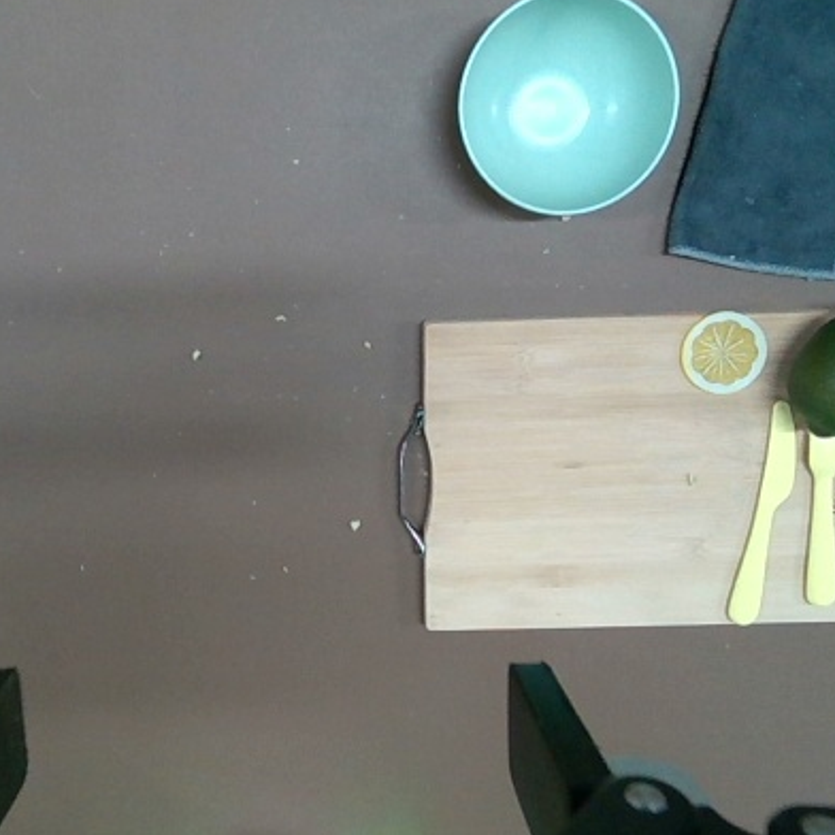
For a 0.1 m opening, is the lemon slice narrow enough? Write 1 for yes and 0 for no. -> 1
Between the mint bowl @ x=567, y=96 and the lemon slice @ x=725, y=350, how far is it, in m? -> 0.20 m.
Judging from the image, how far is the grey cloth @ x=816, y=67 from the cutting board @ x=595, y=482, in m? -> 0.31 m.
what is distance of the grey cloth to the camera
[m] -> 0.53 m.
